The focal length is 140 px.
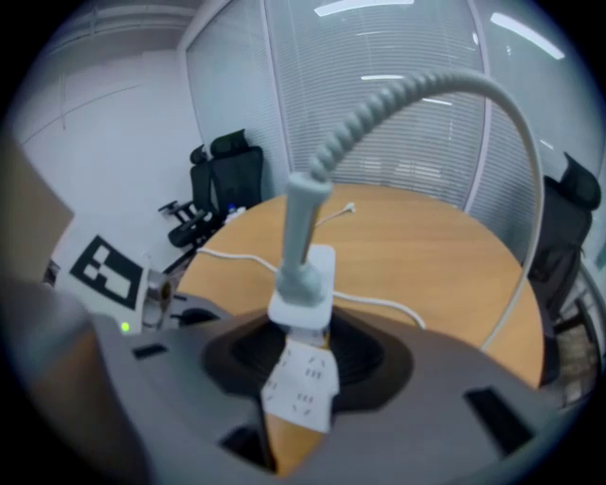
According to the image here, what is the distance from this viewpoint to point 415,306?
0.617 ft

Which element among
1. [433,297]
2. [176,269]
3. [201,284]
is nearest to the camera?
[433,297]

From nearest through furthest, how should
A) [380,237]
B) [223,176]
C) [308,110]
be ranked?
1. [380,237]
2. [308,110]
3. [223,176]

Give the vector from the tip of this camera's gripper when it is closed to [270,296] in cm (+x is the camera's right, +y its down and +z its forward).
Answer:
(-5.7, 4.9, 13.3)

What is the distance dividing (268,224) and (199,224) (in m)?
1.13

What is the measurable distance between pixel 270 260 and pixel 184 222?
5.651 ft

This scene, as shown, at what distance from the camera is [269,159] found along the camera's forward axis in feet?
3.14

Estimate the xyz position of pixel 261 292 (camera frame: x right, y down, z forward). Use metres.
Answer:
(-0.082, 0.099, 0.247)

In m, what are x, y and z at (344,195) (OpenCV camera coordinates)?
(0.164, -0.187, 0.594)

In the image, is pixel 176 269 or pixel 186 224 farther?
pixel 176 269

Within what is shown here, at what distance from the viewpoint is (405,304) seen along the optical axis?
0.637 feet

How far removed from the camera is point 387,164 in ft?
2.01

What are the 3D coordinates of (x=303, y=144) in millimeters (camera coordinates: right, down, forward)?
(-18, -566, 766)

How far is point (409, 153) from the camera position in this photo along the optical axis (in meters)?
0.53

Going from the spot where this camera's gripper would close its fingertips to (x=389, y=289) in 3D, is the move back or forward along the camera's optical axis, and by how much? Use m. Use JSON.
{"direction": "forward", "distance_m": 0.116}

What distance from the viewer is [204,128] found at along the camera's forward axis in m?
1.04

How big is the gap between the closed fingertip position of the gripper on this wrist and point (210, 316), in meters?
0.12

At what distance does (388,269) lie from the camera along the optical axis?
10.14 inches

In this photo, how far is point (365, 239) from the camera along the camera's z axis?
34.1 cm

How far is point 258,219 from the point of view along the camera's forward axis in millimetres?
495

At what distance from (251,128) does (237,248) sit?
98.5 centimetres

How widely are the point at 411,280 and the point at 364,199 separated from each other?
1.308ft

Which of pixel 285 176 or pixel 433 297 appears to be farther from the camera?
pixel 285 176

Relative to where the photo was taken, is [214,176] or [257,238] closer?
[257,238]

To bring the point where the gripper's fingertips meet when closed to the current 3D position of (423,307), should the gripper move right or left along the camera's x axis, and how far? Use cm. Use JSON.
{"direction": "right", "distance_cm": 20.1}

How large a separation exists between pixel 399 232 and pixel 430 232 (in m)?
0.10

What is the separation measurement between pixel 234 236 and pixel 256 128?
89.3cm
